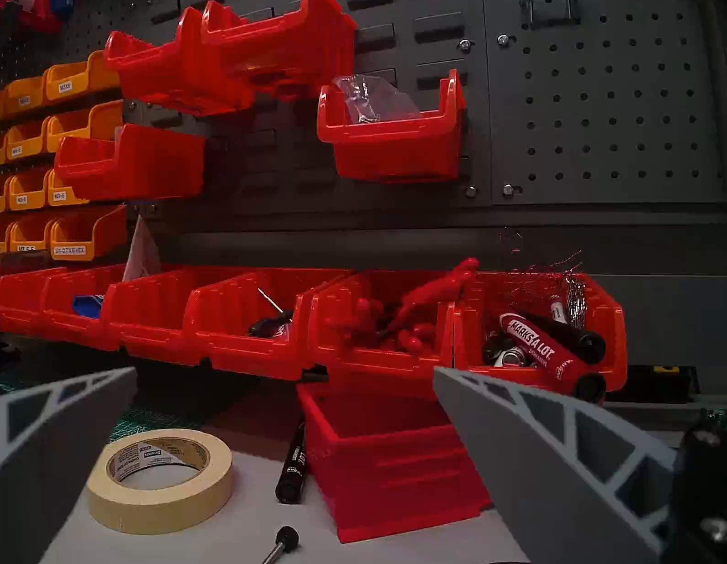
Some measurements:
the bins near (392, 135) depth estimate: 0.320m
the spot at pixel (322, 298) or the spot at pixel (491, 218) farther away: the spot at pixel (491, 218)
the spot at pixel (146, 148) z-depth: 0.435m
